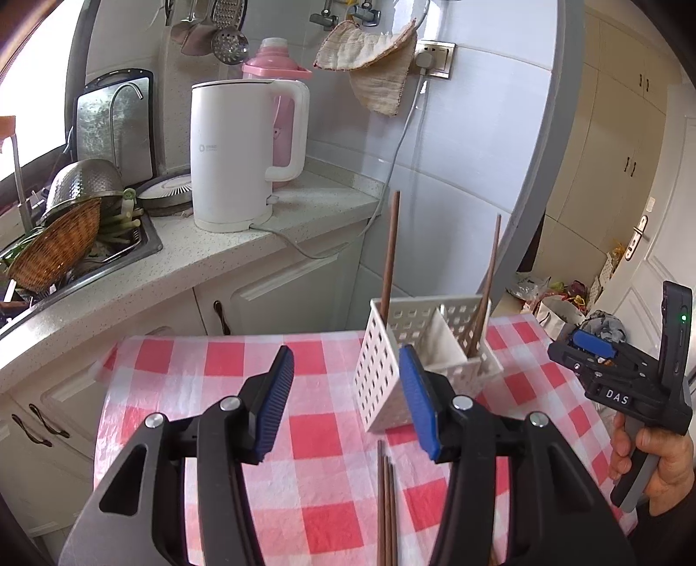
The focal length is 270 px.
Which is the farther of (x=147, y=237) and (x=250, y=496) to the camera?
(x=147, y=237)

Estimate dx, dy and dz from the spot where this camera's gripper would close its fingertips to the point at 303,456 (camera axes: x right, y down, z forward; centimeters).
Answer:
(-4.8, 15.6, 12.6)

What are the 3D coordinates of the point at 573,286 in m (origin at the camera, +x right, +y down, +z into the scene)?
(1.839, 0.000, 1.598)

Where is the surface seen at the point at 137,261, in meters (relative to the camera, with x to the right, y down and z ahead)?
(-0.329, -0.040, 0.326)

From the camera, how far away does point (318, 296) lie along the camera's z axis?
0.691 meters

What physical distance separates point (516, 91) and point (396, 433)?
23.15 inches

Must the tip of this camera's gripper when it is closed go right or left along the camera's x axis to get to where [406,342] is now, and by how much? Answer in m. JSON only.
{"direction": "right", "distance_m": 0.068}

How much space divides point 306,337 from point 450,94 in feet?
1.736

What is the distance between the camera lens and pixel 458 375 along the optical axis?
22.7 centimetres

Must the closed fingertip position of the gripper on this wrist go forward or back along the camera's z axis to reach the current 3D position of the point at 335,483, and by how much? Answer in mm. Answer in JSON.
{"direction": "forward", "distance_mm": 105}

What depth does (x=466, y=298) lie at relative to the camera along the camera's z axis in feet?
0.926

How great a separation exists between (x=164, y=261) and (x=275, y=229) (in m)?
0.195

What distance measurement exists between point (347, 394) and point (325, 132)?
66.0 centimetres

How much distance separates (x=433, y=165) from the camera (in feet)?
1.651

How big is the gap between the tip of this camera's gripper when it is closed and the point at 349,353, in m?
0.261

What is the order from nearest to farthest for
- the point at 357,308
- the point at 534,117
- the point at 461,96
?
the point at 534,117 < the point at 461,96 < the point at 357,308

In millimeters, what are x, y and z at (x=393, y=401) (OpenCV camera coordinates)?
(43, 107, 232)

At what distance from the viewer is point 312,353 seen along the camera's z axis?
0.373m

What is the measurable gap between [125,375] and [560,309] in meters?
2.026

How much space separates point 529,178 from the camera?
0.391m

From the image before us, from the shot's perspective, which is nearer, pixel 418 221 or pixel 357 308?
pixel 418 221

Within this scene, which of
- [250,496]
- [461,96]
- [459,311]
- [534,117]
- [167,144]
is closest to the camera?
[250,496]

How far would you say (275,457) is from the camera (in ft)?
0.819

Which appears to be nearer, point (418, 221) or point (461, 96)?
point (461, 96)

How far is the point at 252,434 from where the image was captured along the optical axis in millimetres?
66

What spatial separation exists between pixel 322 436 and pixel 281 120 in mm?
589

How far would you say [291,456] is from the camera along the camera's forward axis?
255 mm
